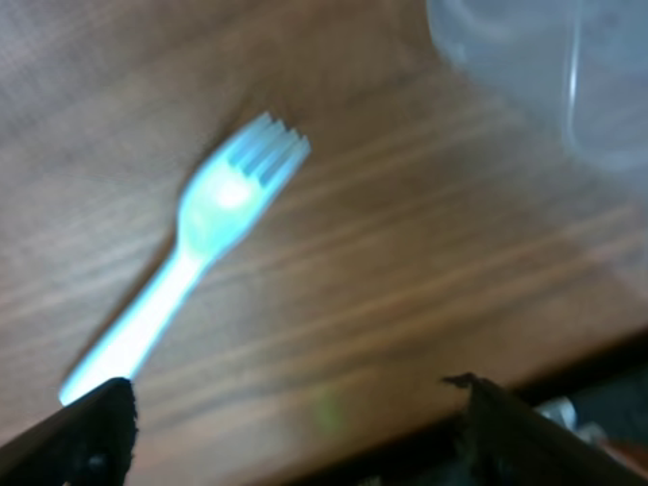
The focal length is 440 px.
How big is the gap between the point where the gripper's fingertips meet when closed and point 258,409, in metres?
0.15

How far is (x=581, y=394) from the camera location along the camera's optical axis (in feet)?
0.94

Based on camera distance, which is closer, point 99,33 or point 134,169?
point 99,33

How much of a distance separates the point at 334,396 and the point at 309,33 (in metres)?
0.18

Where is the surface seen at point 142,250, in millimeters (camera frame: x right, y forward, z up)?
(-65, 154, -3)

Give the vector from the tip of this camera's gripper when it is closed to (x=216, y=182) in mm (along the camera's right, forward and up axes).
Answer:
(-31, 50, 54)

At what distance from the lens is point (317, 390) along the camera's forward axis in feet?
0.77

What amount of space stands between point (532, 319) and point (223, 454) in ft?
0.62

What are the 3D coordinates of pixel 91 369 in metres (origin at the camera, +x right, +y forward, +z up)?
(-0.099, 0.181, -0.054)

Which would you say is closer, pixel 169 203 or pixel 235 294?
pixel 169 203

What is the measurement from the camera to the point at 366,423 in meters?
0.27

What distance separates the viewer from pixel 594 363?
292 mm

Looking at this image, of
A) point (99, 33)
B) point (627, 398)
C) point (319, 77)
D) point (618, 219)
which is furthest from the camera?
point (627, 398)

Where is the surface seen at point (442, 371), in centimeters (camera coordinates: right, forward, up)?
(6.7, 25.3, -7.4)

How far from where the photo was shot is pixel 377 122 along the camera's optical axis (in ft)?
0.49

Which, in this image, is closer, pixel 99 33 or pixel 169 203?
pixel 99 33

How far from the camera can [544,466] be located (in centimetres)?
6.7

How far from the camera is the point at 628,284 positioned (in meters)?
0.25

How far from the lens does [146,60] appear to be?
0.391 ft

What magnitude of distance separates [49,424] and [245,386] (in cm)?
15.4

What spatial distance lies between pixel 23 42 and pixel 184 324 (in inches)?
4.49

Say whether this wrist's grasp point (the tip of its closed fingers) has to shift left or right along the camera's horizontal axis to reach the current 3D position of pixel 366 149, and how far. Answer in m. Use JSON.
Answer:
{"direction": "right", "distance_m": 0.020}

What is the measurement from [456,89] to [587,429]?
0.853 ft

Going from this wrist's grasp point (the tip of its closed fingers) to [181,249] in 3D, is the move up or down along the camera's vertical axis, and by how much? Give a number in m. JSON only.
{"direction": "up", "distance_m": 0.032}

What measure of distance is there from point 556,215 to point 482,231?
0.119 feet

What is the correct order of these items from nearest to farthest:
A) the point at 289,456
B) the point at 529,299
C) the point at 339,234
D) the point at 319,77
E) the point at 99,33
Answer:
the point at 99,33 < the point at 319,77 < the point at 339,234 < the point at 529,299 < the point at 289,456

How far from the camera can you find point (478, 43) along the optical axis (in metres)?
0.14
